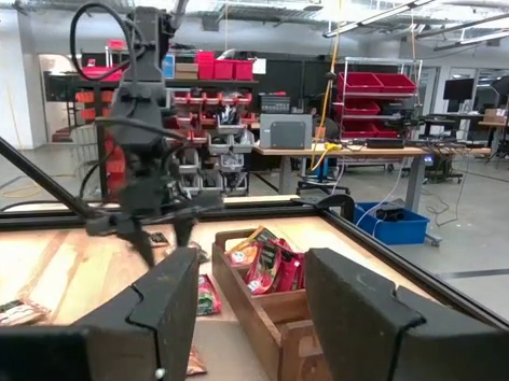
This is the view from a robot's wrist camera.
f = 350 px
- If I'm looking through this camera, how far away is the wooden tray seen at x=303, y=365 in centimeters?
- 32.2 centimeters
- Should the TCP slide left or right to align with the wooden tray seen at x=303, y=365?
- Right
